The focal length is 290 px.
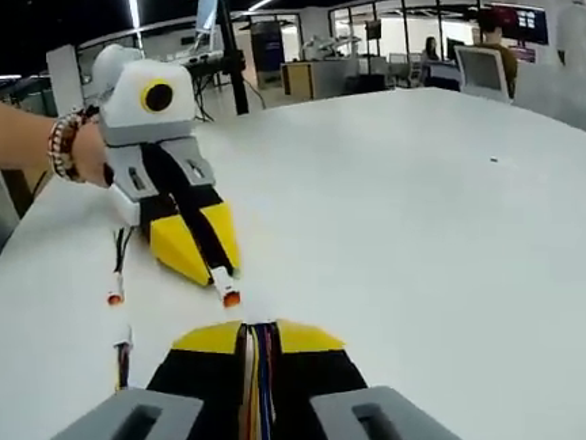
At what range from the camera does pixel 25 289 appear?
15.6 cm

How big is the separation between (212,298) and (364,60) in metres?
5.66

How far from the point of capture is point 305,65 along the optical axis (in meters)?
4.53

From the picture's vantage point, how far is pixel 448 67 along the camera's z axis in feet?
11.37

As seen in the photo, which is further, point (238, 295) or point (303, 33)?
point (303, 33)

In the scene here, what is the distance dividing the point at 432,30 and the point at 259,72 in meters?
3.62

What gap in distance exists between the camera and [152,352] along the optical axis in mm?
128

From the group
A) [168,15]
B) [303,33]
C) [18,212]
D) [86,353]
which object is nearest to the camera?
[86,353]

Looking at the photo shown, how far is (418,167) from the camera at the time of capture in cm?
30.1

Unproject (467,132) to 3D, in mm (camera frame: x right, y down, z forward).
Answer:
(308, -141, 415)

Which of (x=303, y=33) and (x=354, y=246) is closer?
(x=354, y=246)

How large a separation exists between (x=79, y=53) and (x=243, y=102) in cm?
616.3

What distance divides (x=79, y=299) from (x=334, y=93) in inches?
209.98

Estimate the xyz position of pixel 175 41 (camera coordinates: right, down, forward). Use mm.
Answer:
(-2325, -3690, 4721)

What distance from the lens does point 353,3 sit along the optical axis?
15.782 feet

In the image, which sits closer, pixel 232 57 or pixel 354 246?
pixel 354 246

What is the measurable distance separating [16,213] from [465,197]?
234.5 cm

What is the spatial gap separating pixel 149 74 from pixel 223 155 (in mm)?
218

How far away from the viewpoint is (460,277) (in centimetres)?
15.8

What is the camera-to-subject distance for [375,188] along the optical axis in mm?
266

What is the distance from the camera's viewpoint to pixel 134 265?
19.0 centimetres

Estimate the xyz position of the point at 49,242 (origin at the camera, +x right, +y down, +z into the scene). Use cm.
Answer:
(-24.9, 2.9, 21.8)

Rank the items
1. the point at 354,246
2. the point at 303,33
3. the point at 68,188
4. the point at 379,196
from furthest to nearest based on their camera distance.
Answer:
1. the point at 303,33
2. the point at 68,188
3. the point at 379,196
4. the point at 354,246
